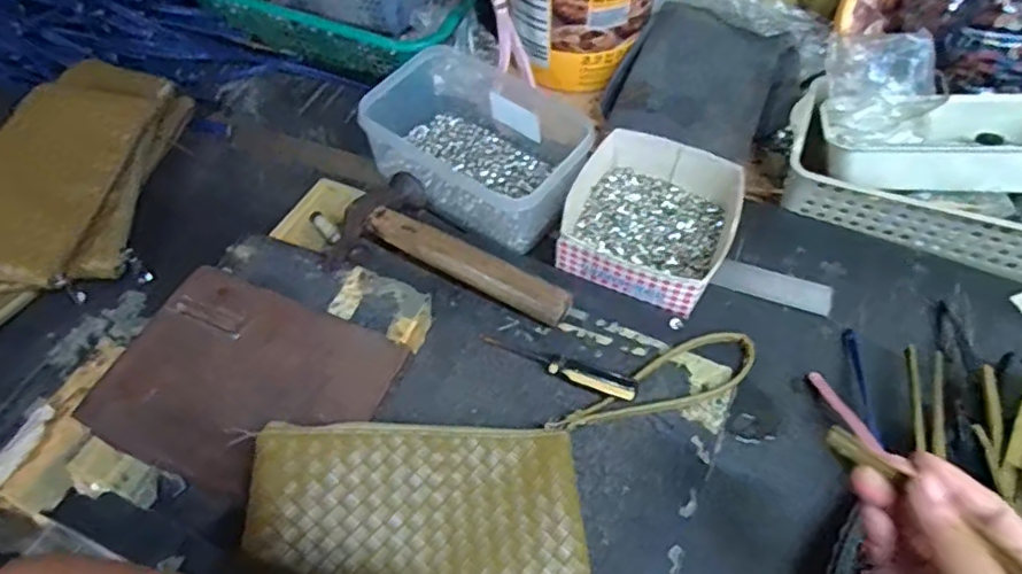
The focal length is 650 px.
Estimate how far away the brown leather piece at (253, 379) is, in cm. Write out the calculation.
Edge pixels: (153, 317), (371, 418)
True size across the line of sight ≈ 16.1 cm
Size in the image = √((371 - 153)² + (418 - 317)²) = 240 px
Depth = focal length × true size / size in the image = 650 × 16.1 / 240 = 43.6 cm
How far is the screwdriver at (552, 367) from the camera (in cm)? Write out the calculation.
Edge pixels: (483, 340), (636, 391)
True size across the line of sight ≈ 12.3 cm
Size in the image = √((636 - 483)² + (391 - 340)²) = 161 px
Depth = focal length × true size / size in the image = 650 × 12.3 / 161 = 49.7 cm
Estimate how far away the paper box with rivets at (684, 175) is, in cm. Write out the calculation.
Edge pixels: (571, 187), (729, 250)
True size across the line of sight ≈ 14.8 cm
Size in the image = √((729 - 571)² + (250 - 187)²) = 170 px
Depth = focal length × true size / size in the image = 650 × 14.8 / 170 = 56.6 cm
